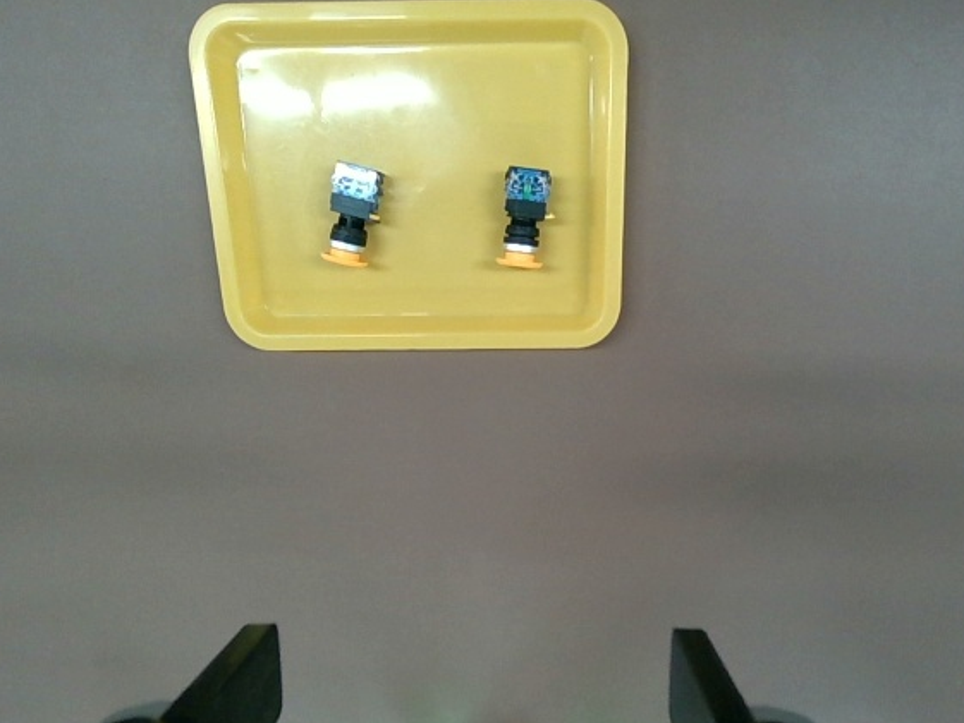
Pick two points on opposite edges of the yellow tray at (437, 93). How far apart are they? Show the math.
Real size ≈ 33.4 cm
Edges: (206, 176), (622, 172)
Size in pixels = √((622 - 206)² + (176 - 172)²) = 416 px
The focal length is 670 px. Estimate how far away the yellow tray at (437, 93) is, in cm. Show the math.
Distance = focal length · real size / size in pixels = 670 · 33.4 / 416 = 53.8 cm
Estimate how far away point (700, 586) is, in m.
0.657
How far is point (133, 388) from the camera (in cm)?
61.1
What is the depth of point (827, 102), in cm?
53.0
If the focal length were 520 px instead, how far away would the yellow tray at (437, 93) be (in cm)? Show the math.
Distance = focal length · real size / size in pixels = 520 · 33.4 / 416 = 41.8 cm
